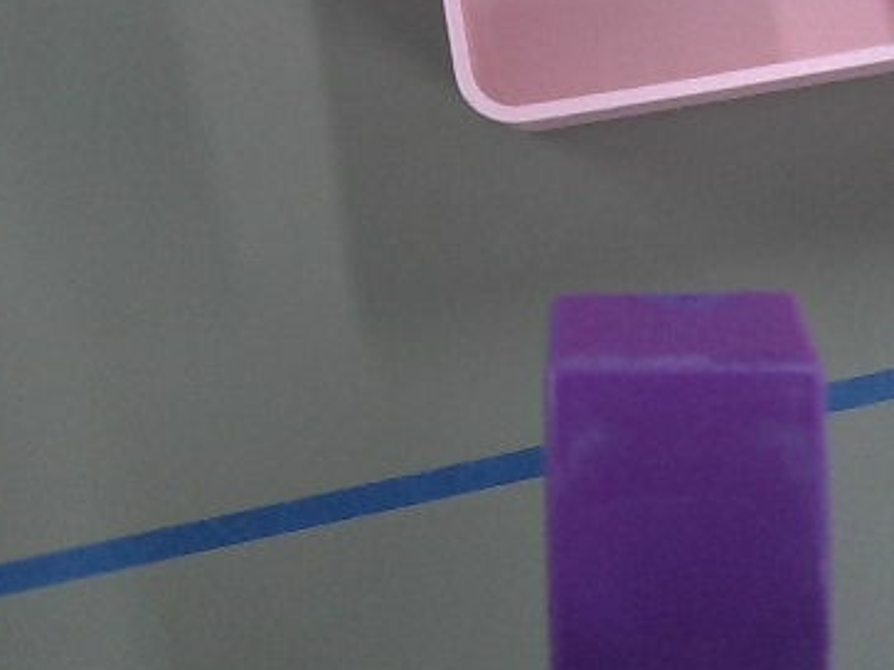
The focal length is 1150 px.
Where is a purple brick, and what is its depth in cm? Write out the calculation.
Pixel: (688, 459)
Edge pixels: (550, 528), (826, 523)
Apparent size = sqrt((826 - 550)**2 + (528 - 523)**2) = 276 px
True size ~ 3.1 cm
Depth = focal length * true size / apparent size = 1150 * 3.1 / 276 = 12.9 cm
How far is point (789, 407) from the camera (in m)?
0.128
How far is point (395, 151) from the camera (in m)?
0.385
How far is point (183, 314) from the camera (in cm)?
37.5
